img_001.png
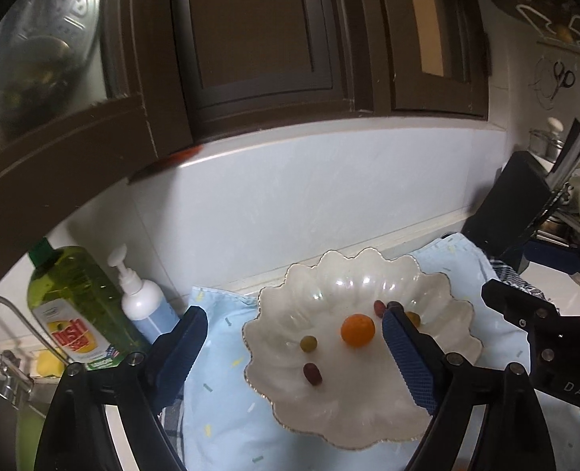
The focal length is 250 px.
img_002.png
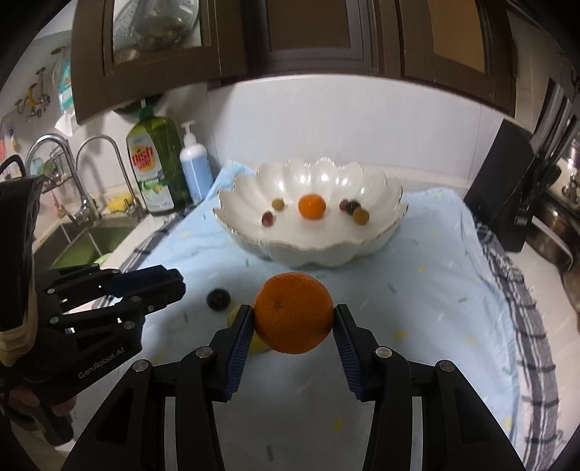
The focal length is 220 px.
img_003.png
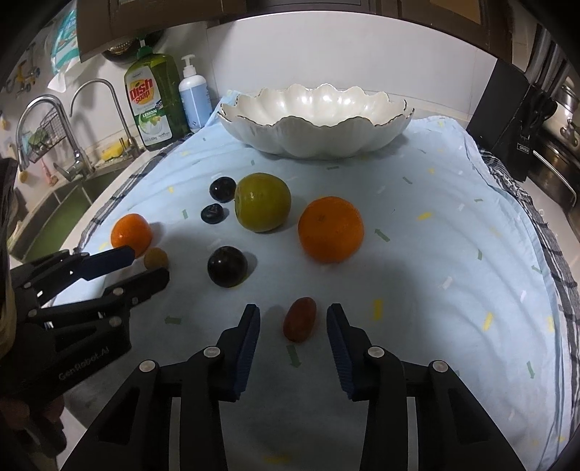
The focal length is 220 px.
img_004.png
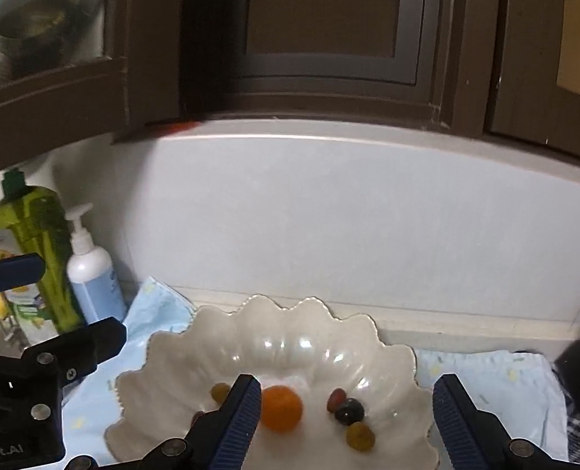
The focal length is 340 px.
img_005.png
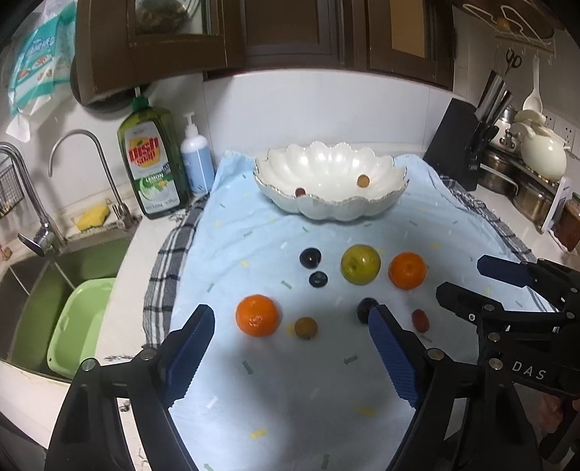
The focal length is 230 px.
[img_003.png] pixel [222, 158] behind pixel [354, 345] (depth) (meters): 0.205
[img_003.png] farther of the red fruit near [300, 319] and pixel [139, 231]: pixel [139, 231]
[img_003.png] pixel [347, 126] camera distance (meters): 0.186
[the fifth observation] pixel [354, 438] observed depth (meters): 0.132
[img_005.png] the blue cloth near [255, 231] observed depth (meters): 0.359
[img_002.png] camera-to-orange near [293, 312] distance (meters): 0.104
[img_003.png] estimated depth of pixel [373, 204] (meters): 0.199
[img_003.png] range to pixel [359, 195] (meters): 0.209
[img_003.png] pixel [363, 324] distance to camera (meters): 0.128
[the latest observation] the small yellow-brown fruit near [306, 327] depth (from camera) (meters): 0.216
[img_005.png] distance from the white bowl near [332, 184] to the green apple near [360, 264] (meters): 0.261
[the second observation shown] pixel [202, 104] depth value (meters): 0.377
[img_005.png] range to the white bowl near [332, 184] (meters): 0.474
